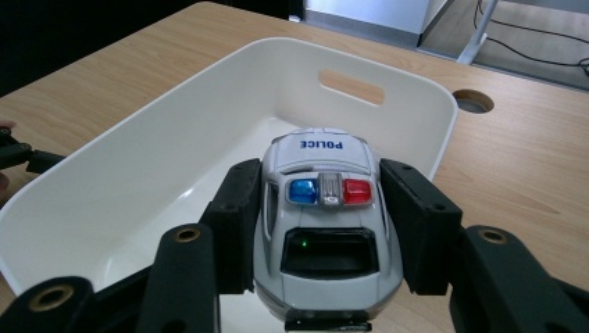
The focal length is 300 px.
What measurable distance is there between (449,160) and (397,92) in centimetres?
10.2

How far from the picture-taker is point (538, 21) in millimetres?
1779

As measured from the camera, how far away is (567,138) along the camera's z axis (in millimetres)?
324

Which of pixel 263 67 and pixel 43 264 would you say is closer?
pixel 43 264

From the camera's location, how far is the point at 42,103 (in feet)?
1.298

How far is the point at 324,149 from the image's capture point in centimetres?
8.4

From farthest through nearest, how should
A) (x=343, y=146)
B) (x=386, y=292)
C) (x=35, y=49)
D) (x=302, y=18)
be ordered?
1. (x=302, y=18)
2. (x=35, y=49)
3. (x=343, y=146)
4. (x=386, y=292)

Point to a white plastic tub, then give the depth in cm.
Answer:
(172, 131), 25.7 cm

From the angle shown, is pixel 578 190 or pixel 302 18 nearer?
pixel 578 190

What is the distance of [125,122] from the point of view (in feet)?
0.722

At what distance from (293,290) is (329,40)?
0.480m

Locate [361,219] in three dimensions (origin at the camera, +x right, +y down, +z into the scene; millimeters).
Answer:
(16, 13, 72)

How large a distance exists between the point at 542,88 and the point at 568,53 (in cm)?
166.7

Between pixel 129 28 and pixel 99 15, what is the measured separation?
10.8 cm

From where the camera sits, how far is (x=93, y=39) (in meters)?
1.072

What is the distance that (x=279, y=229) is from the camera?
0.230 feet

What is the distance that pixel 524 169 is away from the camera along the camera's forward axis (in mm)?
298

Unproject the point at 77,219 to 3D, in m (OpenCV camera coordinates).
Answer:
(-0.154, 0.038, 0.213)
